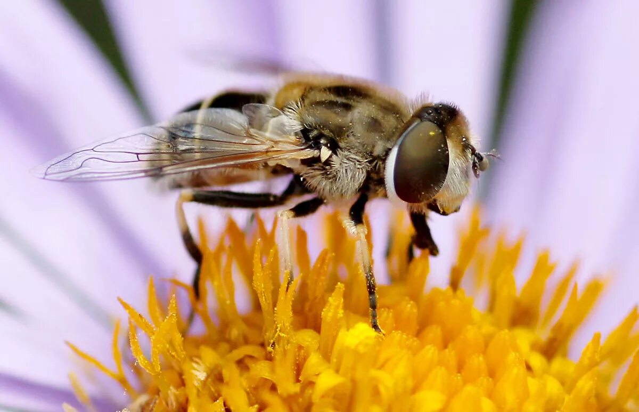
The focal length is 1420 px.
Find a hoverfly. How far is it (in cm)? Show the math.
Pixel: (300, 147)
Endpoints: (44, 163), (492, 154)
Size in the image = sqrt((492 - 44)^2 + (163 - 154)^2) = 448 px
Actual size: about 1.1 cm
Distance = focal length * actual size / size in the image = 1420 * 1.1 / 448 = 3.5 cm
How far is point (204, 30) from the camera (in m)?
0.045
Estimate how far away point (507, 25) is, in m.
0.048
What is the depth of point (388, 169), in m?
0.033
